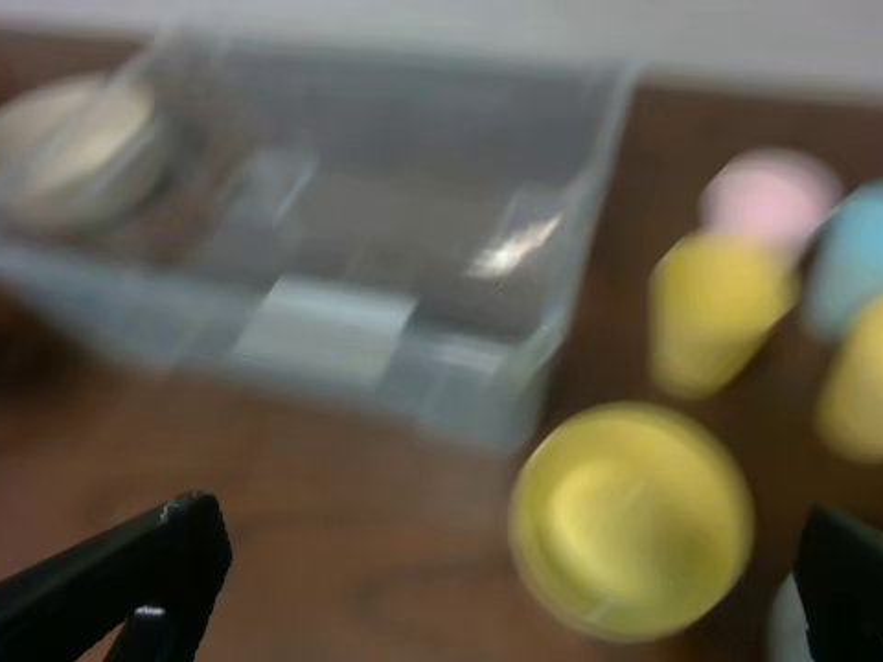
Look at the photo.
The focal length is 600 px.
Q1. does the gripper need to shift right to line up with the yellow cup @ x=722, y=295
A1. Yes.

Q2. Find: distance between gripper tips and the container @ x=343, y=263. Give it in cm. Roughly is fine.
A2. Approx. 42 cm.

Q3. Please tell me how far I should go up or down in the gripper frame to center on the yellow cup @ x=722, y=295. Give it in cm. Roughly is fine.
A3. 7 cm down.

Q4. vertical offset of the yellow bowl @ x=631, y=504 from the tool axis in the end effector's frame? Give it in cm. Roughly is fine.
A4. 17 cm down.

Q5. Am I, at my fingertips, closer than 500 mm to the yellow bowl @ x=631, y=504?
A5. Yes.

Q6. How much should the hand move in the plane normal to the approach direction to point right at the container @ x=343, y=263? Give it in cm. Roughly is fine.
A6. 13 cm left, 8 cm down.

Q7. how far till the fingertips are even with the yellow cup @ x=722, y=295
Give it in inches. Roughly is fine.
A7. Approx. 11 in.

